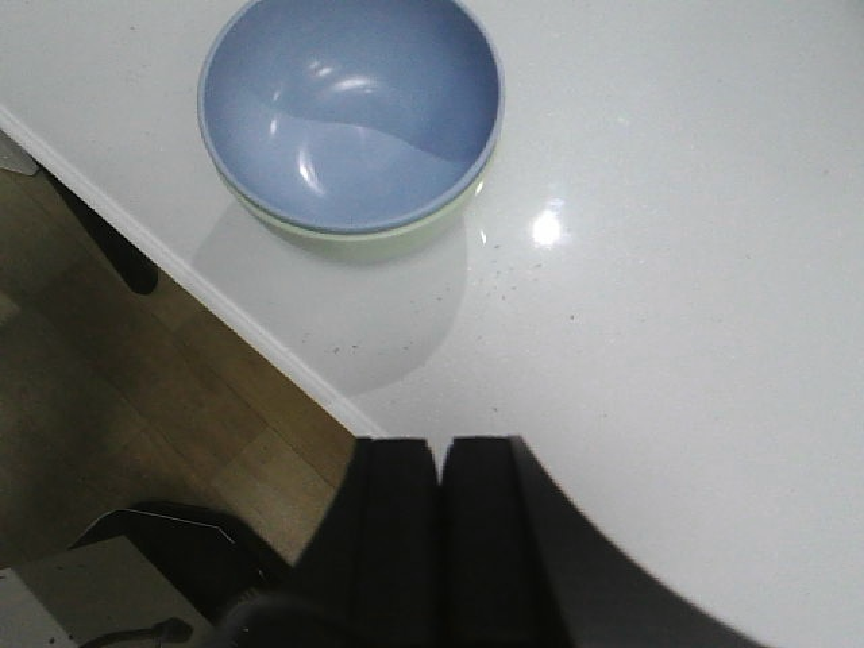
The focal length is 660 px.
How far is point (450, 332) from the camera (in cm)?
32.8
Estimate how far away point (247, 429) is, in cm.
110.3
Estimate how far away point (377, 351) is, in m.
0.324
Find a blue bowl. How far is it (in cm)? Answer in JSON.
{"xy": [348, 114], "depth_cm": 36.3}
